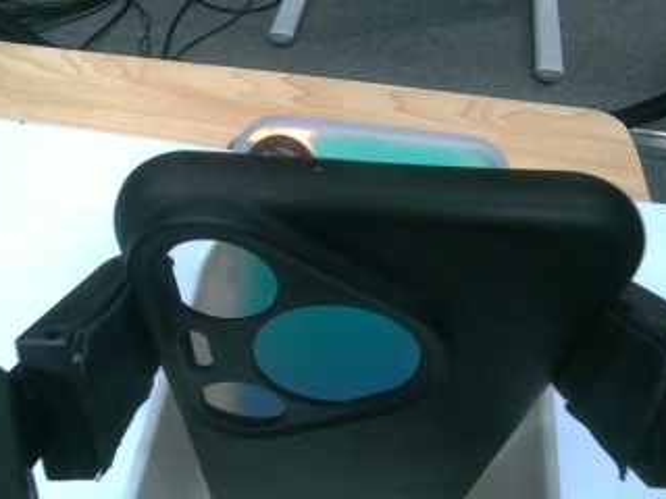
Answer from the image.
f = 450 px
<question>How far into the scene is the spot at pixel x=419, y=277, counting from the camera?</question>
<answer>7.0 cm</answer>
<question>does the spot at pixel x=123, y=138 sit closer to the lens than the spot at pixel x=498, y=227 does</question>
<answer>no</answer>
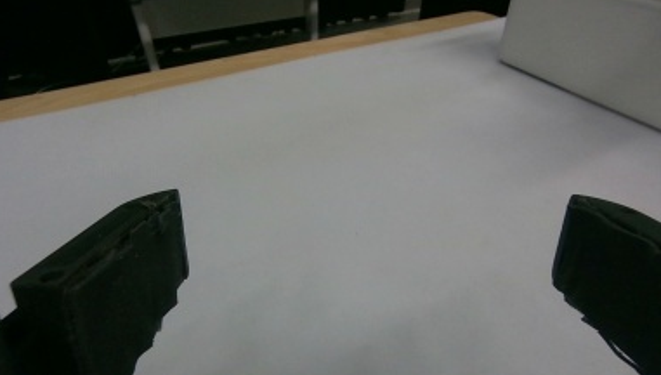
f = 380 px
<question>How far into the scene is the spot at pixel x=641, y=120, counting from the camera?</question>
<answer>33.9 cm</answer>
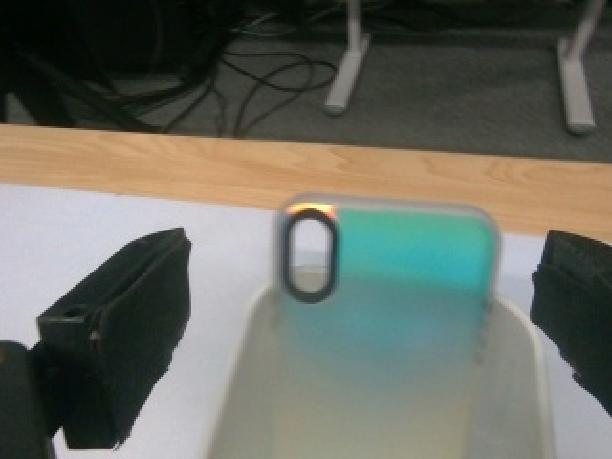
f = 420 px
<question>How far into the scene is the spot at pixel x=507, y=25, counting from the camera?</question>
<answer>161.7 cm</answer>
